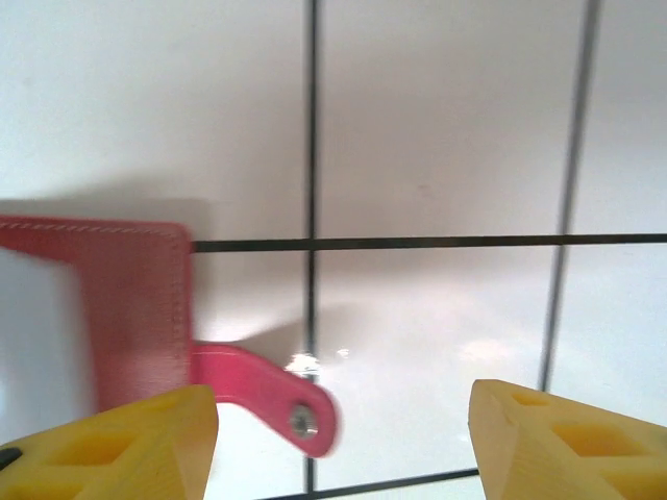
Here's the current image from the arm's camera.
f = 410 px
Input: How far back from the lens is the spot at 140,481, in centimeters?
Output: 6.0 centimeters
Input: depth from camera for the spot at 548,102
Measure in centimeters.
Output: 14.8 centimeters
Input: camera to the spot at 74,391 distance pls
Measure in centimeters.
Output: 13.2 centimeters
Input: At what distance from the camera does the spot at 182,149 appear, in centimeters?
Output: 12.6 centimeters
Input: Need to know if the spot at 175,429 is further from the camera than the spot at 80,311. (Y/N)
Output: N
